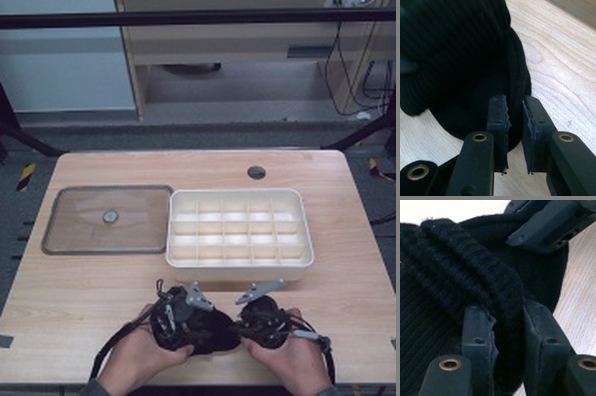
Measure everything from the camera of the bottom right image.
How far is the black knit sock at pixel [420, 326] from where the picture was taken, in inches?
4.1 in
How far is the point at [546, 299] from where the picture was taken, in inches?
5.9 in
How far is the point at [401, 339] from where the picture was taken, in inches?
4.0 in
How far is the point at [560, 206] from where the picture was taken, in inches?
4.7 in
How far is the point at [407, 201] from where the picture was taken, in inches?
6.4 in
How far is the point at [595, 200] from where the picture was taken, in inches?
4.3 in
